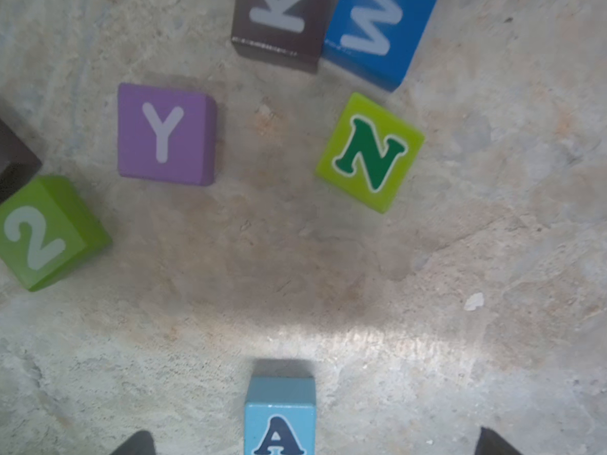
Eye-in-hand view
offset from gripper axis to the blue block at 385,6:
Right: 2.1 cm, up: 10.1 cm
the blue block at 385,6 along-axis offset from the fingertips:
6.8 cm
